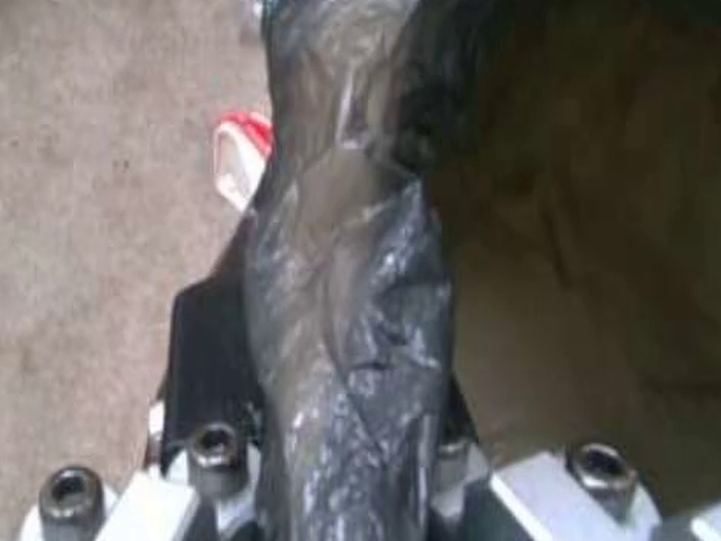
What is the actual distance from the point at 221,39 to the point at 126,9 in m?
0.14

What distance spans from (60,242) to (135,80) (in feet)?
0.69

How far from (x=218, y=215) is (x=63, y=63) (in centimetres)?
29.0

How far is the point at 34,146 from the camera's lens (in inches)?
32.37

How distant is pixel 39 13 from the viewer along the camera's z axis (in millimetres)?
947

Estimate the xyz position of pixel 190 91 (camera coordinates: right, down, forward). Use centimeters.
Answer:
(-20.4, -16.2, 89.3)

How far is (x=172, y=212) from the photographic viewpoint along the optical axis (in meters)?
0.79

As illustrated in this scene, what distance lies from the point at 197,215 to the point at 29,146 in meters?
0.22

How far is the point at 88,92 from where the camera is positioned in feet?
2.88

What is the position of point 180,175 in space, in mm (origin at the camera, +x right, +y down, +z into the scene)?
(-198, -78, 817)

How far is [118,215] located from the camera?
0.78 meters

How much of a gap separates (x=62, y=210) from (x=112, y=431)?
0.23 m

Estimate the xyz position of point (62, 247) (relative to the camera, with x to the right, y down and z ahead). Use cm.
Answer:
(-30.9, -1.7, 75.0)

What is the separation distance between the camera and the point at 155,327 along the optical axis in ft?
2.31

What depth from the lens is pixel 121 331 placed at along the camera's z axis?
2.307ft

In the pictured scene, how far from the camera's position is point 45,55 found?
90.5 centimetres

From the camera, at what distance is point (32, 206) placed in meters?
0.78
